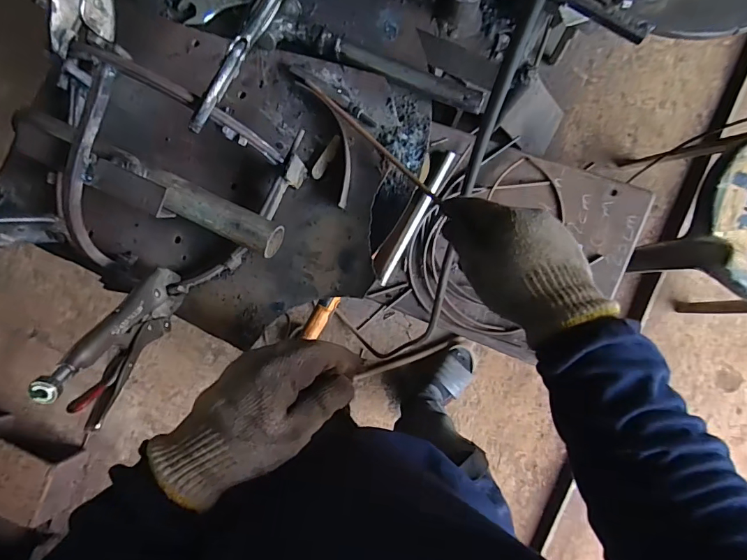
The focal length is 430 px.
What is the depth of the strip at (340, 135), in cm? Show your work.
Opposite edges: (304, 79), (347, 204)
True size ≈ 12.9 cm
Size in pixels = √((347 - 304)² + (204 - 79)²) = 132 px
Distance = focal length · true size / size in pixels = 430 · 12.9 / 132 = 42.0 cm
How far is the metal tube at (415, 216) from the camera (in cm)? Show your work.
Opposite edges: (451, 151), (376, 280)
True size ≈ 25.3 cm
Size in pixels = √((451 - 376)² + (280 - 151)²) = 149 px
Distance = focal length · true size / size in pixels = 430 · 25.3 / 149 = 73.0 cm
